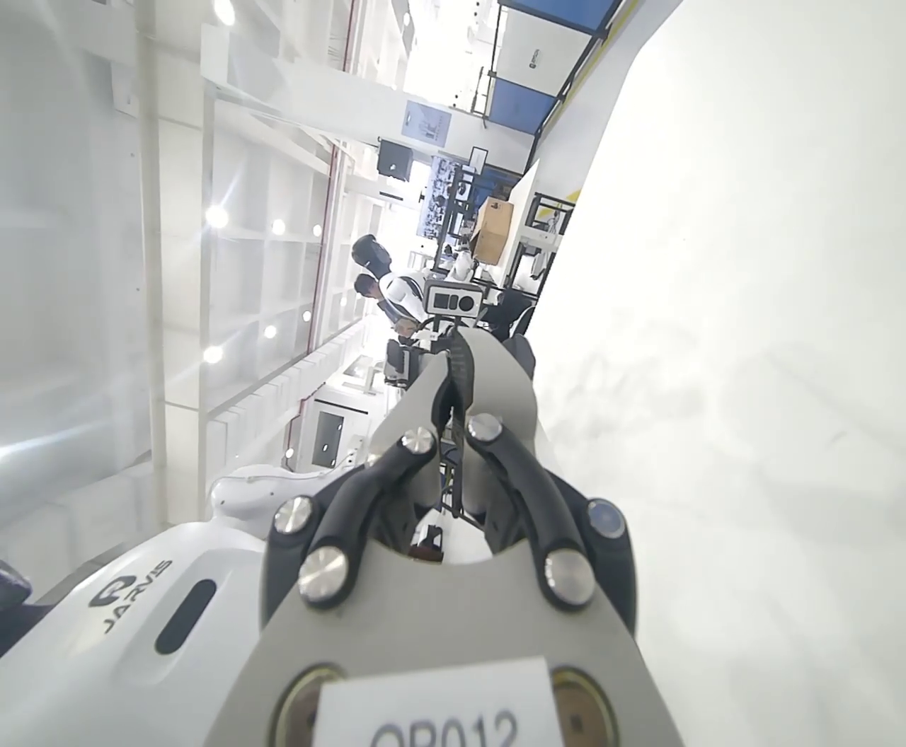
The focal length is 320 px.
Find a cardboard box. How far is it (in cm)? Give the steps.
Pixel: (492, 226)
Endpoints: (482, 261), (500, 200)
Apparent size = sqrt((500 - 482)^2 + (261 - 200)^2) = 64 px
True size ≈ 31.4 cm
Depth = focal length * true size / apparent size = 320 * 31.4 / 64 = 157.0 cm
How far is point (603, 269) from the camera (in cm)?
42.7
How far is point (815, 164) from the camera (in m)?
0.186
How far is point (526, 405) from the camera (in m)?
0.099
